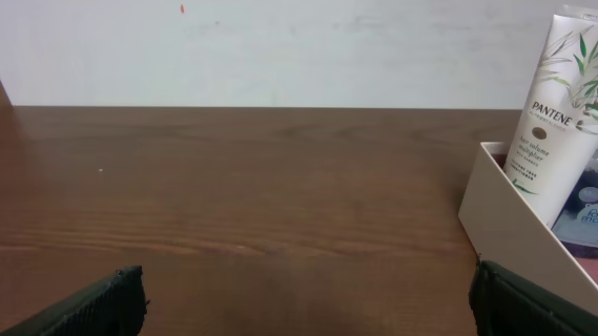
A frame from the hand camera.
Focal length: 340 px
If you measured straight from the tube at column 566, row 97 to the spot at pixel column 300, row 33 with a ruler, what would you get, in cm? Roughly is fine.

40 centimeters

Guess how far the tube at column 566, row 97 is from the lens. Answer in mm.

Approximately 233 millimeters.

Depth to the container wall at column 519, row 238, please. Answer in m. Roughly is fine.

I'd estimate 0.25 meters.

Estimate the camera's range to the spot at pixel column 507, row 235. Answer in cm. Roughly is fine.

It's 26 centimeters away.

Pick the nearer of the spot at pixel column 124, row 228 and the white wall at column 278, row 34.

The spot at pixel column 124, row 228 is closer.

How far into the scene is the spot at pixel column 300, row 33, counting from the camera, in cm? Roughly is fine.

I'd estimate 55 centimeters.

